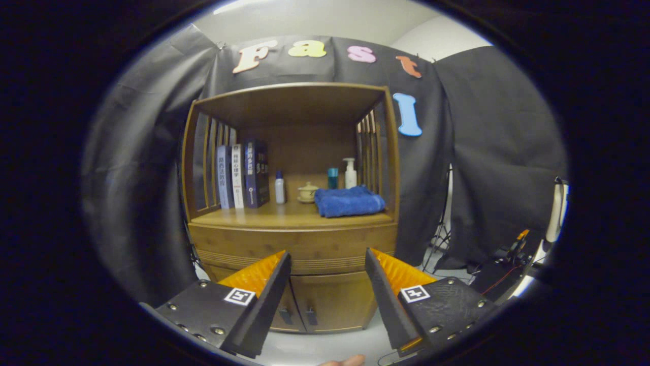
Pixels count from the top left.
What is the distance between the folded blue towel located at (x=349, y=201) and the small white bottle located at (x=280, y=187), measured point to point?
Approx. 297 mm.
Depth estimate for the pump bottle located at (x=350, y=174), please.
Approx. 626 mm.
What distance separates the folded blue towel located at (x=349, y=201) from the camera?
Approx. 411 mm.
